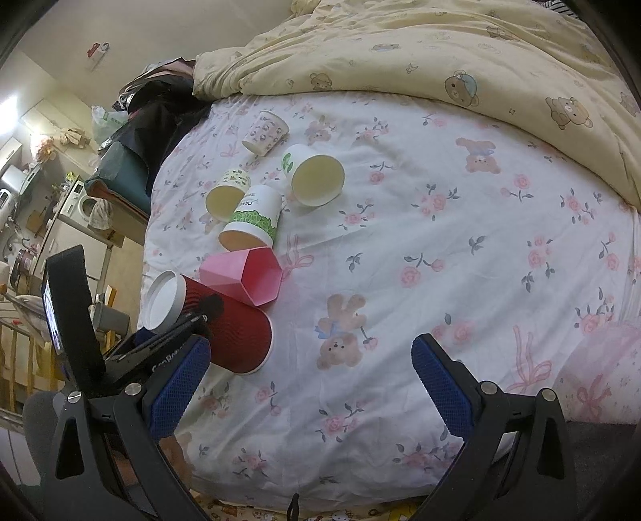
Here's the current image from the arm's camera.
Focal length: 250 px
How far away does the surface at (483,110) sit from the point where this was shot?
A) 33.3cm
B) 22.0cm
B

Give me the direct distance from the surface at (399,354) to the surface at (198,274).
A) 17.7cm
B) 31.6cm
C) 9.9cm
B

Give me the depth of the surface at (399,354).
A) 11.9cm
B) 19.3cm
B

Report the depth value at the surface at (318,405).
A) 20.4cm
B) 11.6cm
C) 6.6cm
A

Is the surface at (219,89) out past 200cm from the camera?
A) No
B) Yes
A

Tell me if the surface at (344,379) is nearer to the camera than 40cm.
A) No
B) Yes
B

